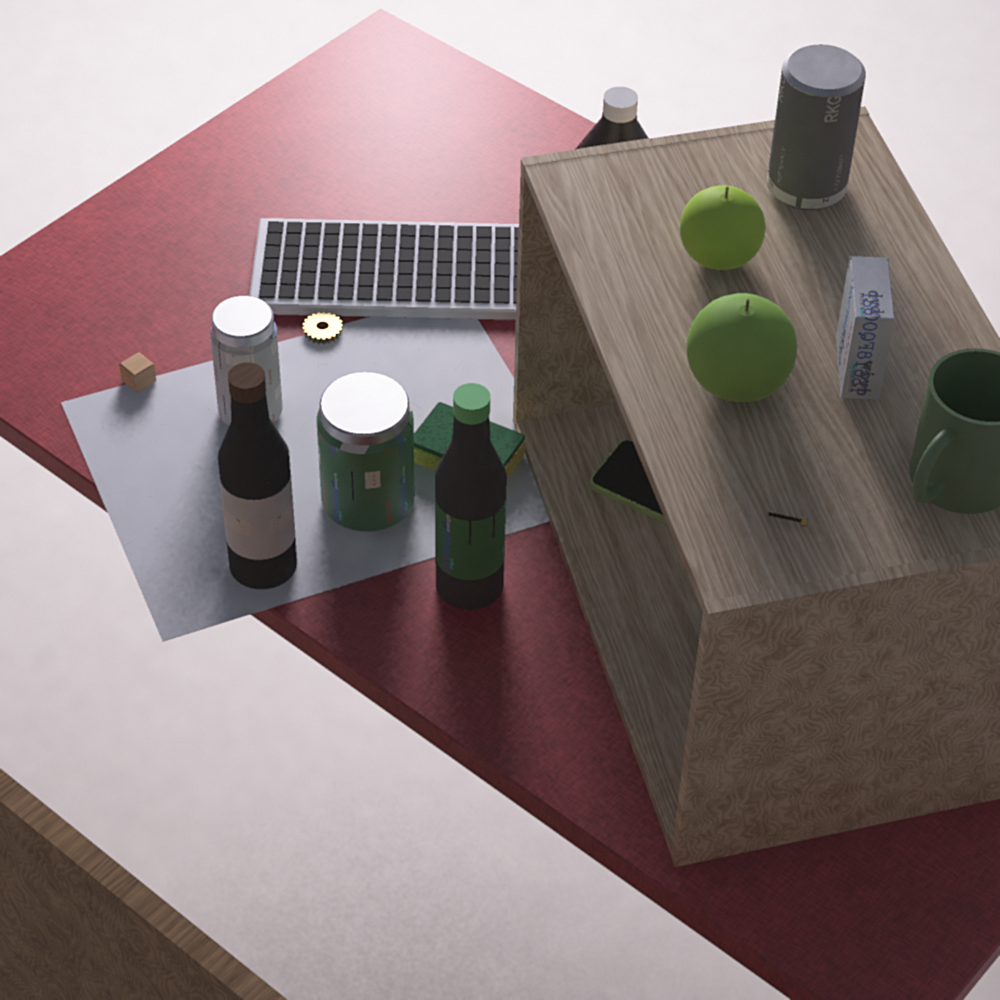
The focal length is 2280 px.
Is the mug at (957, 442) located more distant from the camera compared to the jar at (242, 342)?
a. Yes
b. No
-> b
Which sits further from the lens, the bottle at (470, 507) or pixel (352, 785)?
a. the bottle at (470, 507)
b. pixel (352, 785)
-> b
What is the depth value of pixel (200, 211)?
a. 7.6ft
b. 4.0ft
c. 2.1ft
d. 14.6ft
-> a
